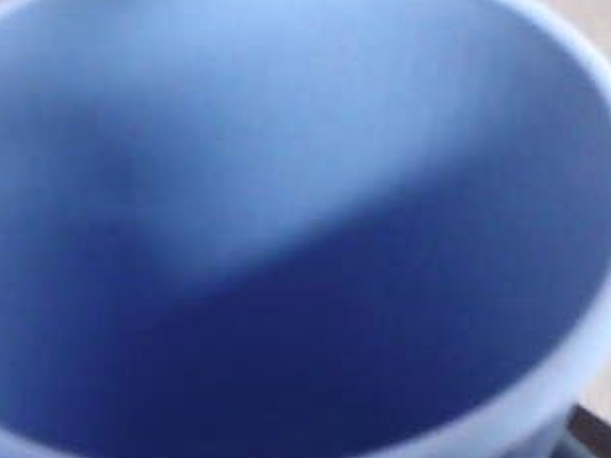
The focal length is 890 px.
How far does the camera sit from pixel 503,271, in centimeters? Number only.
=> 11.6
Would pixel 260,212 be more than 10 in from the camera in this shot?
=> No.
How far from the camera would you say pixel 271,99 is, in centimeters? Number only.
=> 12.5
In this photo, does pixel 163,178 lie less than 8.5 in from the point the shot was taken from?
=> Yes.
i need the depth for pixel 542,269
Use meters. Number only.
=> 0.107
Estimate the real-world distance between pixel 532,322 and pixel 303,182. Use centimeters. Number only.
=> 4.1
